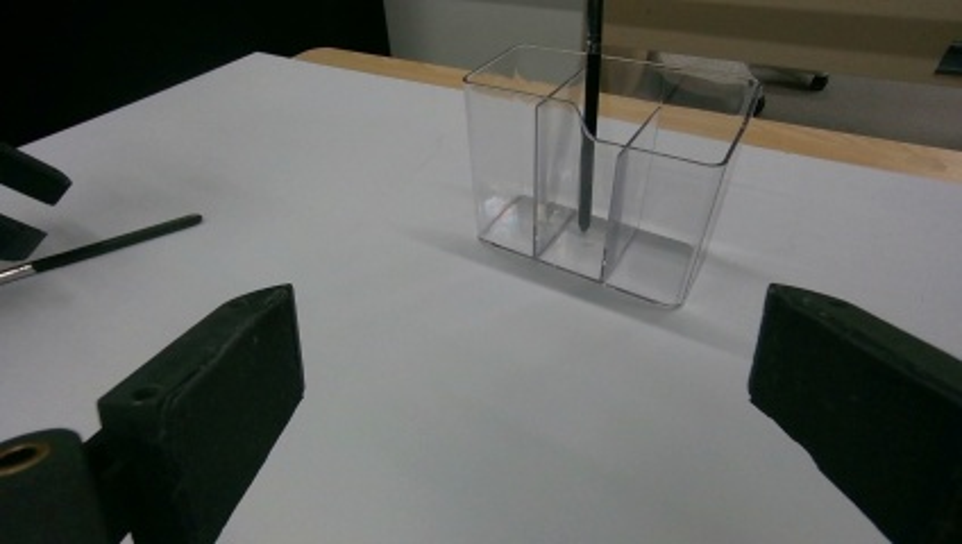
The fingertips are 11 cm off the table.
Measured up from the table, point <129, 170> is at 0 cm.
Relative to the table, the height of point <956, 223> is 0 cm.
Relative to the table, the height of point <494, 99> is 9 cm.
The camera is 19 cm above the table.
